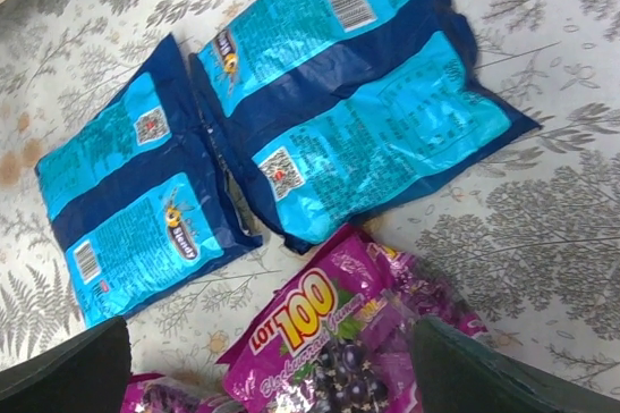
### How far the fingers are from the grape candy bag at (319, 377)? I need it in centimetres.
15.1

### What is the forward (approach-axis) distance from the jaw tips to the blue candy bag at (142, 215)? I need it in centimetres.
19.5

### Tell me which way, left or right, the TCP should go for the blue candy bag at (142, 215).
left

